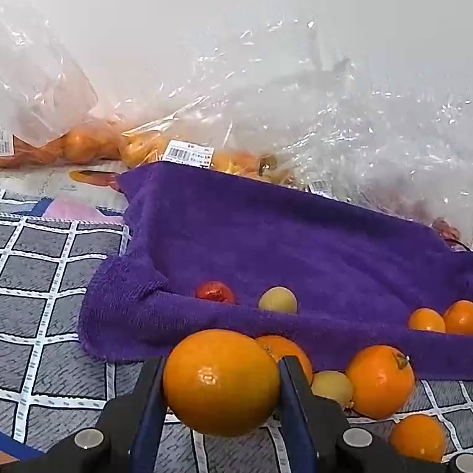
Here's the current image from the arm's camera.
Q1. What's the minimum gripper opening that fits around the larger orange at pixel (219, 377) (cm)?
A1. 3.3

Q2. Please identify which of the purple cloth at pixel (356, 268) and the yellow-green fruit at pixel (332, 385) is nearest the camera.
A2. yellow-green fruit

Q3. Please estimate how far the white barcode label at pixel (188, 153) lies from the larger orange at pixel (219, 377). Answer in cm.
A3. 33.7

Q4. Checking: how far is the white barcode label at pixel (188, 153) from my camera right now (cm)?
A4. 39.7

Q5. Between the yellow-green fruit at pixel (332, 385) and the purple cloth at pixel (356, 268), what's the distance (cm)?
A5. 18.2

